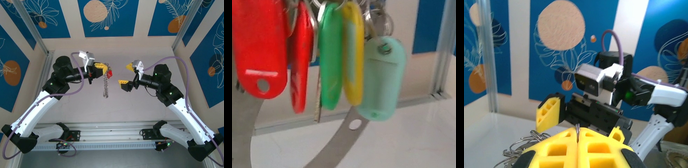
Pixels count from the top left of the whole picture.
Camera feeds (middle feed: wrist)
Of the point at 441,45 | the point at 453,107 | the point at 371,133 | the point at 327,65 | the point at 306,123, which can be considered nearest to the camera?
the point at 327,65

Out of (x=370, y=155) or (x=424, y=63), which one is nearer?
(x=370, y=155)

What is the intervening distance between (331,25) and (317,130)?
2.170 feet

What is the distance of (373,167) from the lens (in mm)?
624

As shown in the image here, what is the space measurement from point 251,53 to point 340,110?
74.6 centimetres

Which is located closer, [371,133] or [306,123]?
[371,133]

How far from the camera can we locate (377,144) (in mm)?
693

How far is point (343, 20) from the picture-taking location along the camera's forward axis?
4.39 inches

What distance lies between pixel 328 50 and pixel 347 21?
0.045 feet

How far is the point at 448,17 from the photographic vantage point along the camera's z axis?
2.790ft

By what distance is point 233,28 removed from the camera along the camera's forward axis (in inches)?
4.17

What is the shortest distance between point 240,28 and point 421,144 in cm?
65.9

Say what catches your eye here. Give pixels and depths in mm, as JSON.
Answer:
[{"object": "keys", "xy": [257, 34], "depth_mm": 105}]

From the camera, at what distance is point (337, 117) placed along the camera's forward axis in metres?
0.81

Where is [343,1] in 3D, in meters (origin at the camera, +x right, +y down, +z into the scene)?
(0.000, -0.032, 0.108)

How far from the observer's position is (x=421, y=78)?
95.6cm

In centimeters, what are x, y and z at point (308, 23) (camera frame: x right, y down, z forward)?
(-1.3, -2.2, 10.4)

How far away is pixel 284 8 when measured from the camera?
102 mm
